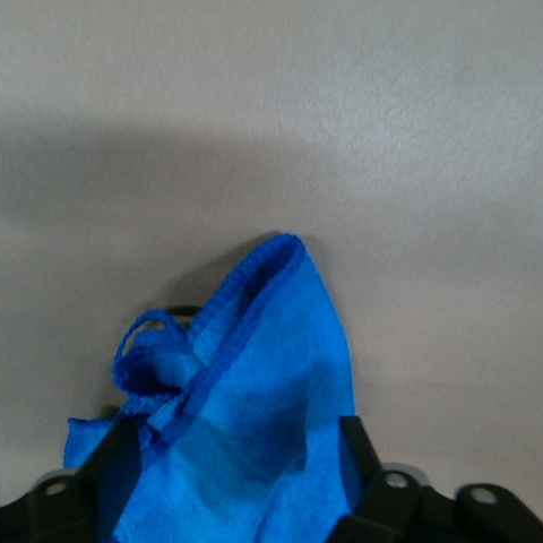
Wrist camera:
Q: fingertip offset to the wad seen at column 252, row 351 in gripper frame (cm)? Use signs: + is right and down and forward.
0.6, -3.6, -1.4

